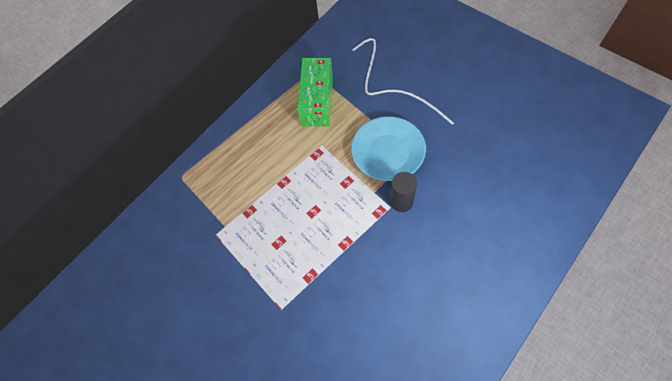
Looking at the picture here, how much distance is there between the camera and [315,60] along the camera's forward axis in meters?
1.043

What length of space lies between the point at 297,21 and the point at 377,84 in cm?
63.6

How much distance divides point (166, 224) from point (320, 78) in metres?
0.451

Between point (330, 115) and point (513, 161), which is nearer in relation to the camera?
point (513, 161)

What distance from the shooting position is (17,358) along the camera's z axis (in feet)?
2.907

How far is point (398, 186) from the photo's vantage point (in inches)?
34.79

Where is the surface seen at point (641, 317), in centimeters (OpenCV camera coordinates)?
(94.4, 39.3, 144.8)

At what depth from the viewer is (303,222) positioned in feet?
3.151

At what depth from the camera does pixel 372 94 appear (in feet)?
3.537

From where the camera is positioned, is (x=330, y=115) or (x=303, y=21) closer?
(x=330, y=115)

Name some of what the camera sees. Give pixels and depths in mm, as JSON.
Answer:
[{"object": "box", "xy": [315, 92], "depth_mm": 1008}, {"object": "plate", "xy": [388, 148], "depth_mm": 1015}]

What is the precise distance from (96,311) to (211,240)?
0.254 meters

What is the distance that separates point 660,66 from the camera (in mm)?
1778

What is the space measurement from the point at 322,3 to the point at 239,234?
1.458 m

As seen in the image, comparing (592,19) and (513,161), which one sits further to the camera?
(592,19)

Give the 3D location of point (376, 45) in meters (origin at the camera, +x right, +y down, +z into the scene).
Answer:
(0.097, -0.351, 1.137)

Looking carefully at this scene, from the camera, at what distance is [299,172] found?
1.009m

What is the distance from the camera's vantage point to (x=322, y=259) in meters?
0.926
